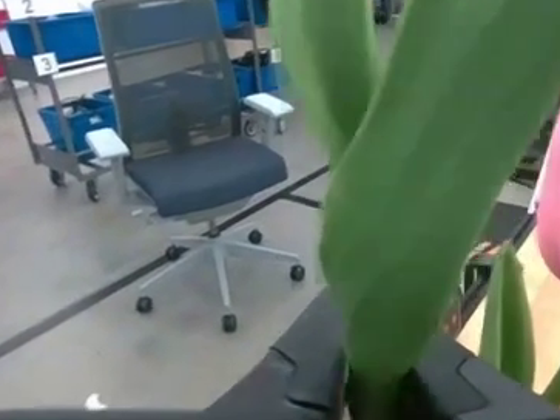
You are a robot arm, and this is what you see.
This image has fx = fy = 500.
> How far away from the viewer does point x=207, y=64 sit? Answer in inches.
79.5 in
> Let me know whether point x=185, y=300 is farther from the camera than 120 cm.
yes
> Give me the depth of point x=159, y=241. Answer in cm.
247.2 cm
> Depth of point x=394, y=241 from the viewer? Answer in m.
0.064 m
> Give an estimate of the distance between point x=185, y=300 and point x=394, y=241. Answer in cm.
204.5 cm
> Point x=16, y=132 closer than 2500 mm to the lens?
no
